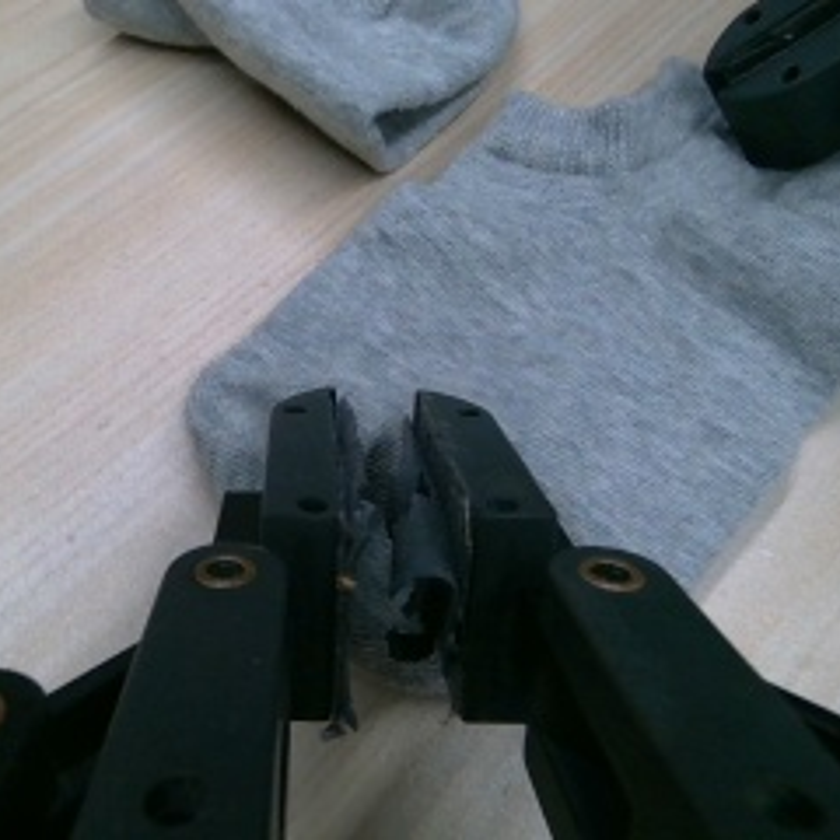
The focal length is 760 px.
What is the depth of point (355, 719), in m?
0.10
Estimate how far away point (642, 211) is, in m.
0.14
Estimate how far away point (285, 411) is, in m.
0.09
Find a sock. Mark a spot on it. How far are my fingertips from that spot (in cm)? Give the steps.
Where the fingertips would meet: pixel (376, 470), depth ≈ 11.4 cm
Sock: pixel (638, 288), depth ≈ 12.7 cm
Forward = object depth - fingertip depth = 12.7 - 11.4 = 1.3 cm
Right of the fingertips ≈ 4.5 cm
Down from the fingertips ≈ -3.0 cm
Total distance = √(forward² + right² + down²) = √(1.3² + 4.5² + (-3.0)²) = 5.6 cm
